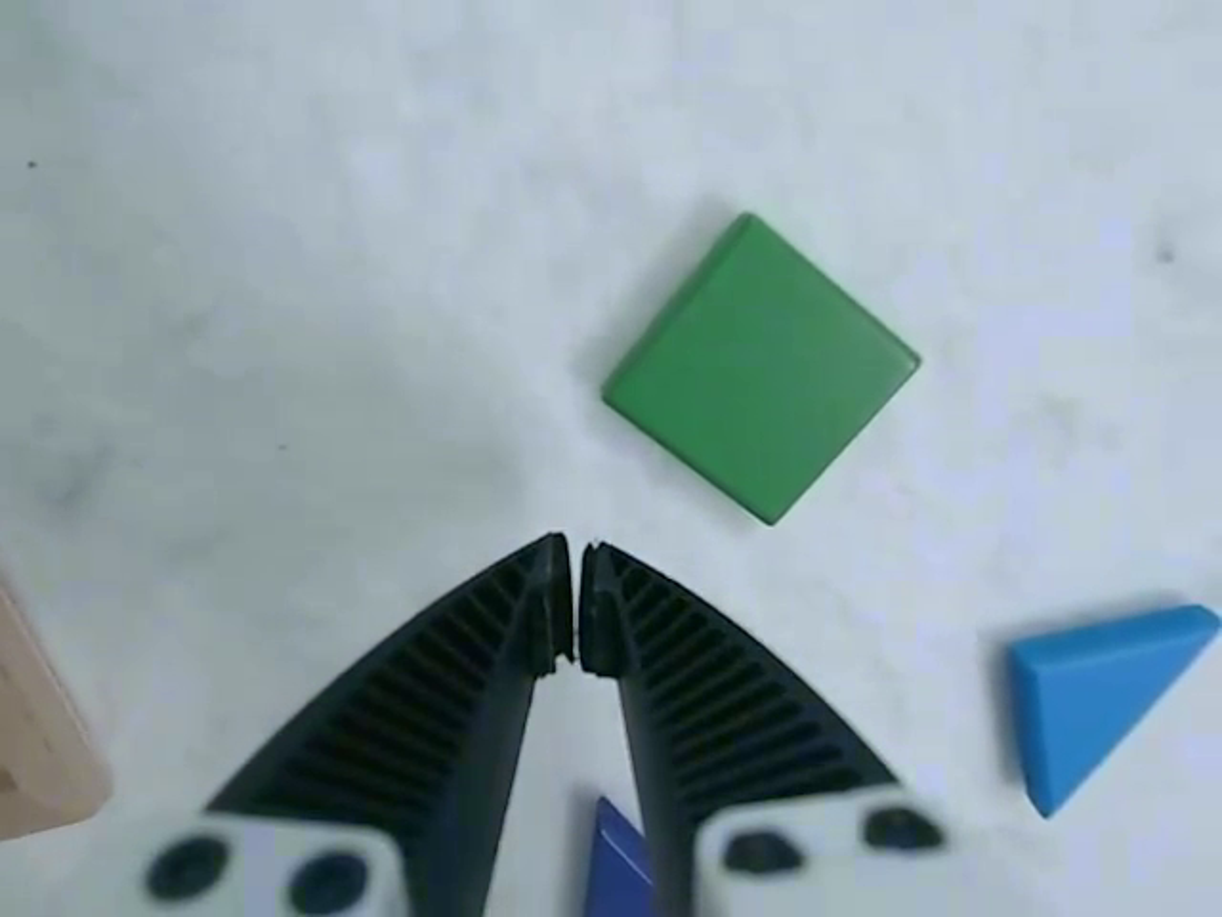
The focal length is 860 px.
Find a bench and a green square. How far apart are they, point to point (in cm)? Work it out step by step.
Bench: at (287, 230), depth ≈ 13.9 cm
Green square: at (760, 367), depth ≈ 13.5 cm
Gap in the image plane ≈ 7.8 cm
Depth gap = 13.9 - 13.5 = 0.4 cm
Straight-line distance = sqrt(gap in the image plane^2 + depth gap^2) = sqrt(7.8^2 + 0.4^2) = 7.8 cm
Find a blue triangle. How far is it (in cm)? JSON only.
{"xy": [1100, 692], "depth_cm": 15.5}
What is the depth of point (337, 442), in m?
0.149
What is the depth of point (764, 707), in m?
0.095
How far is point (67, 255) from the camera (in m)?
0.141
